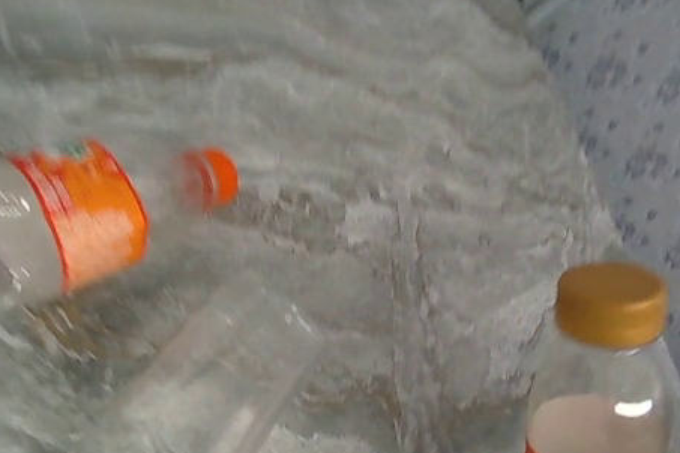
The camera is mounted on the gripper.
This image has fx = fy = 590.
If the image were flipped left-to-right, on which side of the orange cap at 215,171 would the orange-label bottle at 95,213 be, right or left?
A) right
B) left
A
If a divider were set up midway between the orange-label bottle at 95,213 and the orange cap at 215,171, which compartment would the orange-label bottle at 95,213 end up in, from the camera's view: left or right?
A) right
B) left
B
